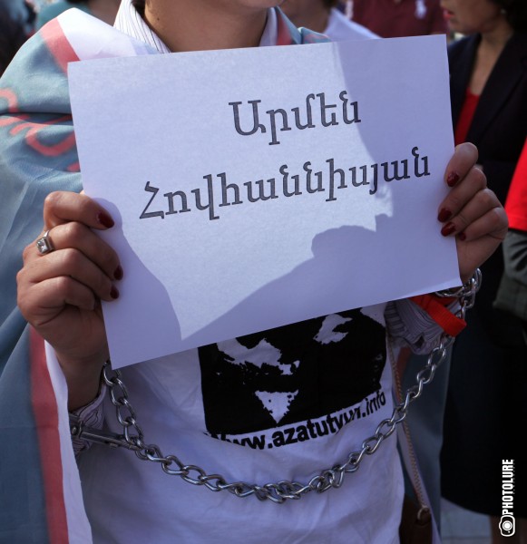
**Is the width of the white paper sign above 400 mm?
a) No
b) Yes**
a

